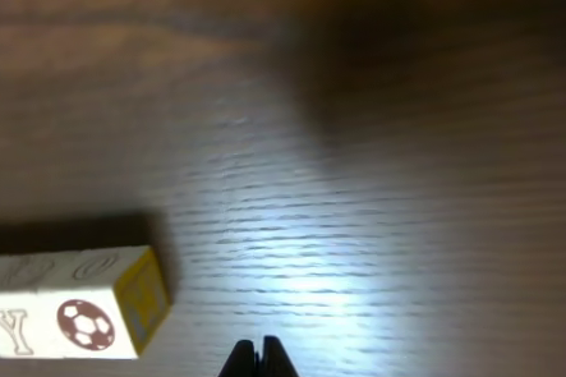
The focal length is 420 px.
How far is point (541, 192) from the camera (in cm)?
11.7
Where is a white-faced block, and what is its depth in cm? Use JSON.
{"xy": [102, 294], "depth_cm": 13.1}
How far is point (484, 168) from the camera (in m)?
0.118
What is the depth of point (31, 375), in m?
0.201
